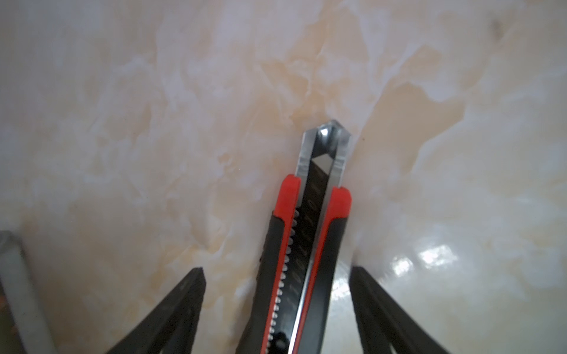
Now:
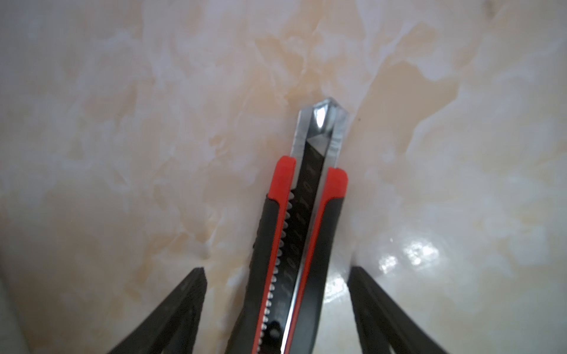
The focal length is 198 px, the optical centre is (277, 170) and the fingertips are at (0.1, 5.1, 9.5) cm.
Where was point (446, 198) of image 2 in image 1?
[452, 217]
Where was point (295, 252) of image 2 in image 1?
[300, 267]
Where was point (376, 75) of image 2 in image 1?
[380, 97]
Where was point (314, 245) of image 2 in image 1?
[318, 262]
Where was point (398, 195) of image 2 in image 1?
[403, 213]
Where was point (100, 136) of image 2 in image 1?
[118, 152]
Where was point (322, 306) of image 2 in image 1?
[327, 320]
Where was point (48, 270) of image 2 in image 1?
[72, 274]
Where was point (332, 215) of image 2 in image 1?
[336, 234]
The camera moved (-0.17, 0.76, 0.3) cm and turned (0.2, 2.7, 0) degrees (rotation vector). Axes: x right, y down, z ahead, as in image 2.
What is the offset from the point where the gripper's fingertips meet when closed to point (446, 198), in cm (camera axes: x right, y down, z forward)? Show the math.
Match in image 1: (452, 217)
Lens distortion: small, but non-square pixels can throw off triangulation
Depth by eye ≈ 8.3 cm
Right of the camera = (x − centre x) × depth / focal length = (446 − 277) × 8.3 / 198 = 7.1 cm
Down from the camera = (y − centre y) × depth / focal length = (198 − 170) × 8.3 / 198 = 1.2 cm
Offset = (right, down, depth) − fingertips = (7.1, 1.2, 8.3) − (0.1, 5.1, 9.5) = (7.0, -3.9, -1.2) cm
Between the fingers? no
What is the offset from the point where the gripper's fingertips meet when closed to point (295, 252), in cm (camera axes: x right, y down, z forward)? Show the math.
Match in image 1: (300, 267)
Lens distortion: small, but non-square pixels can throw off triangulation
Depth by eye ≈ 8.5 cm
Right of the camera ≈ 0.8 cm
Down from the camera ≈ 3.3 cm
Offset = (right, down, depth) − fingertips = (0.8, 3.3, 8.5) − (0.1, 5.1, 9.5) = (0.7, -1.8, -1.0) cm
Between the fingers? no
